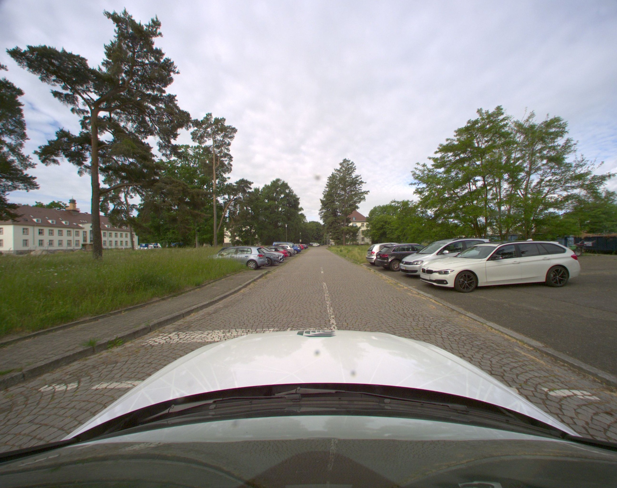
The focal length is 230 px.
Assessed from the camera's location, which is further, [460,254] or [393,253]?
[393,253]

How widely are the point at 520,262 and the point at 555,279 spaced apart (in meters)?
1.13

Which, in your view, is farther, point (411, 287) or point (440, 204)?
point (440, 204)

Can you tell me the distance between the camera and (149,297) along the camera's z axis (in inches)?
242

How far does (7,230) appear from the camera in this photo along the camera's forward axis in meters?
73.5

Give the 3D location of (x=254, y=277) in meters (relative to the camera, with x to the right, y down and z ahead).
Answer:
(-2.68, 1.59, 10.68)

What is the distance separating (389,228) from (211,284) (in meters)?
74.6

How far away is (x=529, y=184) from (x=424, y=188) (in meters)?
7.66

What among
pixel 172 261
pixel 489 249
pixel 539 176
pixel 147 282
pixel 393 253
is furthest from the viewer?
pixel 539 176

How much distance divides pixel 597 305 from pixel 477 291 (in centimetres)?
229

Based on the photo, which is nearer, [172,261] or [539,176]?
[172,261]

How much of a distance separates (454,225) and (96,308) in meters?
18.3

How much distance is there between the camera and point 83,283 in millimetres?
5522

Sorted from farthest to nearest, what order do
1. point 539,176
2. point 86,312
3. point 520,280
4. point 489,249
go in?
1. point 539,176
2. point 489,249
3. point 520,280
4. point 86,312

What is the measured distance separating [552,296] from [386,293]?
13.4 feet

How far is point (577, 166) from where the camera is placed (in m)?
15.4

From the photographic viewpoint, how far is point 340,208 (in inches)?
2928

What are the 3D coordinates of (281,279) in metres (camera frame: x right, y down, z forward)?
(-1.44, 1.64, 10.51)

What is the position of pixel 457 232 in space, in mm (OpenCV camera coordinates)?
(11022, -772, 17619)

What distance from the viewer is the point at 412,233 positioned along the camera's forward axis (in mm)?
19143

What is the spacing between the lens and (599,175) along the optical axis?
1403cm

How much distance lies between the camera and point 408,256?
420 inches

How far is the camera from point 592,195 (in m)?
14.4
